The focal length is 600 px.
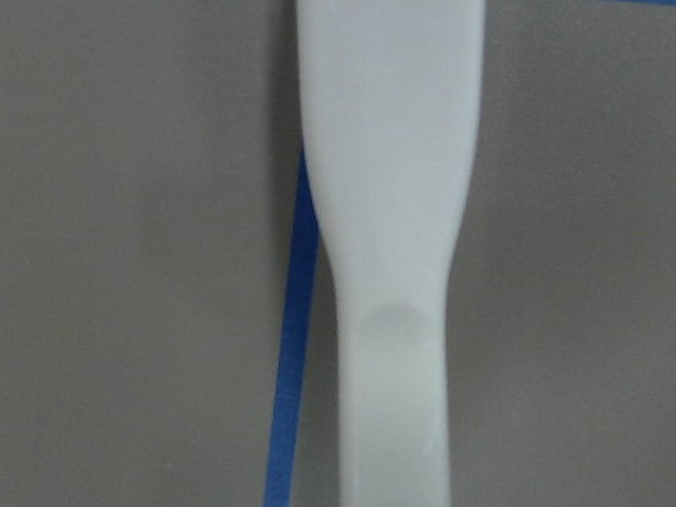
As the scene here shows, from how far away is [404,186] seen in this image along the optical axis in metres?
0.162

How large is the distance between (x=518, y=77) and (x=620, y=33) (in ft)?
0.124

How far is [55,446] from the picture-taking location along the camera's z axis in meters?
0.244

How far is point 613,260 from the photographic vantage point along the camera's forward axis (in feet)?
0.722

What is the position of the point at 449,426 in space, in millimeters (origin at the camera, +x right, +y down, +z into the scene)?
(42, 66, 232)

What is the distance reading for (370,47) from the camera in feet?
0.531

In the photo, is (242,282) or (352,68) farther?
(242,282)

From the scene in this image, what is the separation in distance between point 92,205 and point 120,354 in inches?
2.32

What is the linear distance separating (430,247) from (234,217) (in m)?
0.091

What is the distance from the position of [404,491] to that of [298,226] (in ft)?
0.341

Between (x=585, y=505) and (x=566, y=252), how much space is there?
0.098 meters

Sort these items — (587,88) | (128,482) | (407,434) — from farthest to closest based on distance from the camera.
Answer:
(128,482) > (587,88) > (407,434)

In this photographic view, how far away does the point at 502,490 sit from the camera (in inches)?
9.21

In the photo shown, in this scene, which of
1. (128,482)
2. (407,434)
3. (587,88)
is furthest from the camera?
(128,482)

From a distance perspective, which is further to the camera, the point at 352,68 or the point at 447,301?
the point at 447,301

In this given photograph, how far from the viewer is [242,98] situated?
22.1cm

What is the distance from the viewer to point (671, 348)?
223 mm

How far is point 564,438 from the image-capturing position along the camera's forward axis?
0.754 feet

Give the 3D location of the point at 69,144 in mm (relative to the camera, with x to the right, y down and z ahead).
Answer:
(-101, -41, 228)

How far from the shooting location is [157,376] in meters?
0.237

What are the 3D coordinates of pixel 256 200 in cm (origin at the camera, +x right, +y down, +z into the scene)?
(-3.0, -2.0, 22.6)

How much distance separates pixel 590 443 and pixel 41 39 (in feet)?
0.838

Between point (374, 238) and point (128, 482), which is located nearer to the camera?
point (374, 238)
